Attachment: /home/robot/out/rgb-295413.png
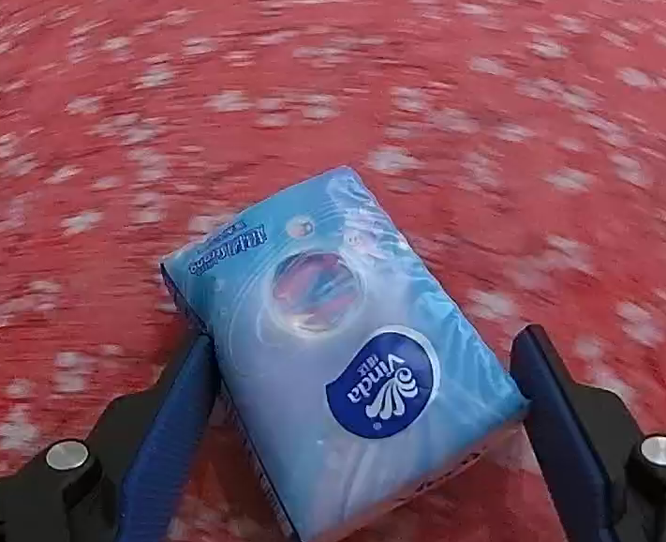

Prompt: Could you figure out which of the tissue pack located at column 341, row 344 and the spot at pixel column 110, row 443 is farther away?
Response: The tissue pack located at column 341, row 344

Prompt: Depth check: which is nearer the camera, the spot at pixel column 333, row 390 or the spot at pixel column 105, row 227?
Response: The spot at pixel column 333, row 390

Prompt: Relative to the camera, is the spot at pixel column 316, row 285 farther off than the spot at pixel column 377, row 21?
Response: No

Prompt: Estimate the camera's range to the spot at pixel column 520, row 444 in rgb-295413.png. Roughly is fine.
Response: About 118 mm

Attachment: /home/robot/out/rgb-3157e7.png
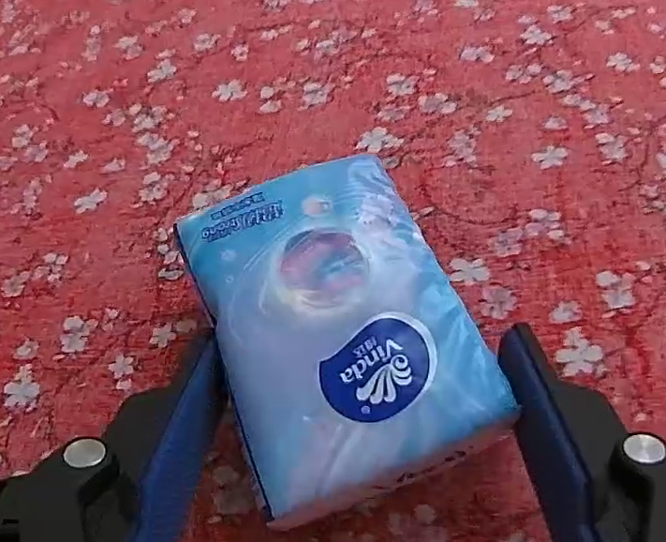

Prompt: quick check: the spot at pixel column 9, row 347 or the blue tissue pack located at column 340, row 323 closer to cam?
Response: The blue tissue pack located at column 340, row 323

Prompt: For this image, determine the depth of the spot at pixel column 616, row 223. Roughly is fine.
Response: About 147 mm

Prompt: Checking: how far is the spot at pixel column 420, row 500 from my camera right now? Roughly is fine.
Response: About 116 mm

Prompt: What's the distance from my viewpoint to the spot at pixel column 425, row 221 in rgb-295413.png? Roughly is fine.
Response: About 152 mm

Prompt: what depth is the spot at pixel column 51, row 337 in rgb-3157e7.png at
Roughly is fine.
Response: About 147 mm

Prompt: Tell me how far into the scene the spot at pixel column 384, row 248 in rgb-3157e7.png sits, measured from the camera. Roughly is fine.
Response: About 114 mm

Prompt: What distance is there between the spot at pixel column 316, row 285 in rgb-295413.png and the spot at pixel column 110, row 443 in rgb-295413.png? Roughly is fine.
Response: About 46 mm

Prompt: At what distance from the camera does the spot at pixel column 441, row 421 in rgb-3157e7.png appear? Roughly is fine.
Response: About 98 mm

